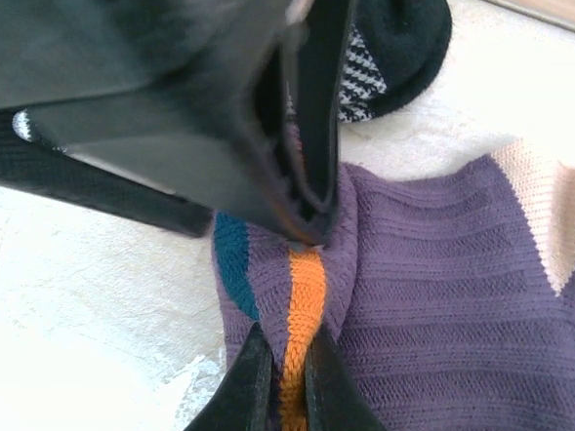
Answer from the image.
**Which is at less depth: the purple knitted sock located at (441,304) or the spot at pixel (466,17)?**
The purple knitted sock located at (441,304).

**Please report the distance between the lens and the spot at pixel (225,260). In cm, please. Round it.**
9 cm.

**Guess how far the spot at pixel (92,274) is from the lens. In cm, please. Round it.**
12 cm.

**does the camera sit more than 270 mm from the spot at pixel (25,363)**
No.

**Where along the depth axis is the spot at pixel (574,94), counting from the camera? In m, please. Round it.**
0.15 m.

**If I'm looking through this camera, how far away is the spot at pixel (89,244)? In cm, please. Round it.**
12 cm.

